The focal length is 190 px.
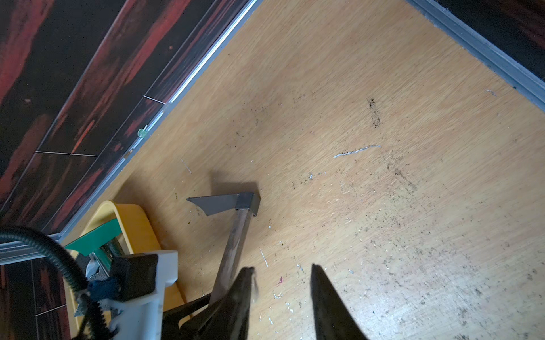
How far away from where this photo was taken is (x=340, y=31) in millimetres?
313

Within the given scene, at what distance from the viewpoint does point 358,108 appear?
28.9 cm

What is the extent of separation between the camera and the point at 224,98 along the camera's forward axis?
403 mm

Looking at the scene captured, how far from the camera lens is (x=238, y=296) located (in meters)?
0.07

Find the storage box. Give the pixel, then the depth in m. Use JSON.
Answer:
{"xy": [135, 220], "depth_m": 0.428}

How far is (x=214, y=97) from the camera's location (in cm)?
41.4

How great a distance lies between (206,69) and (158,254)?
0.39m

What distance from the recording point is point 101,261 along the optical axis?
40.5cm

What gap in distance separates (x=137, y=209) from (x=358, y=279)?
48.9cm

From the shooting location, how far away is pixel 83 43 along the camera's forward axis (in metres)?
0.32

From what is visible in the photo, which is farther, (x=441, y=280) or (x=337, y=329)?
(x=441, y=280)

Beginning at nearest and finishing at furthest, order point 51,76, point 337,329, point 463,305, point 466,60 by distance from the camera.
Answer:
point 337,329, point 463,305, point 466,60, point 51,76

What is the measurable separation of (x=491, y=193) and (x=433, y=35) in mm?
203

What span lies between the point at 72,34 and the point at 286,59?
35.1cm

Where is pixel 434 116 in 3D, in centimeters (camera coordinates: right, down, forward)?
(20.7, -6.4, 24.9)

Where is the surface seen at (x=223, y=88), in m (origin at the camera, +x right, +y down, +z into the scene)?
(-0.113, -0.159, 0.407)

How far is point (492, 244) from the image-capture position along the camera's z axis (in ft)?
0.70

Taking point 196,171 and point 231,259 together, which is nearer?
point 231,259
